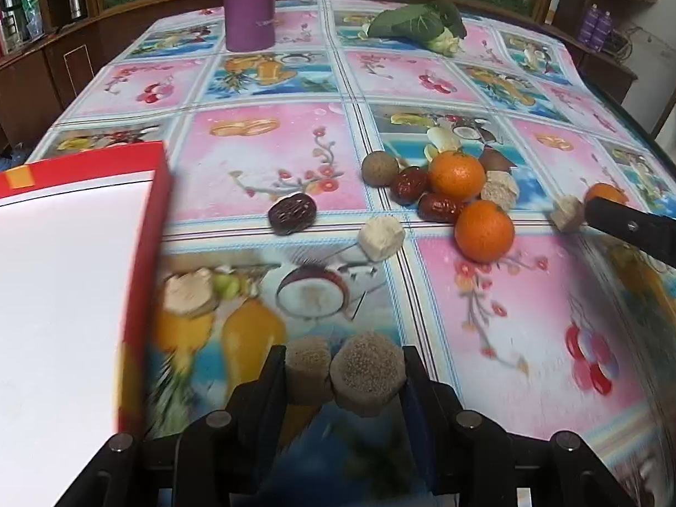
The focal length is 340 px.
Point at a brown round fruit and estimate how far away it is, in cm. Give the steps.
Position in the image: (380, 169)
Endpoints: (367, 185), (389, 154)
Span in pixels = sqrt((389 - 367)^2 + (185 - 154)^2) = 38 px
Physical span ≈ 2.3 cm
Depth = focal length * physical span / span in pixels = 340 * 2.3 / 38 = 20.6 cm
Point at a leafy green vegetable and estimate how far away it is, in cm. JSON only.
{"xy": [414, 22], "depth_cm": 36.9}
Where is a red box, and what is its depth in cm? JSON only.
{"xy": [152, 246], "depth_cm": 15.4}
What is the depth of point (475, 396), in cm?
13.5
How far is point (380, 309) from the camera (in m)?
0.158
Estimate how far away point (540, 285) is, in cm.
17.4
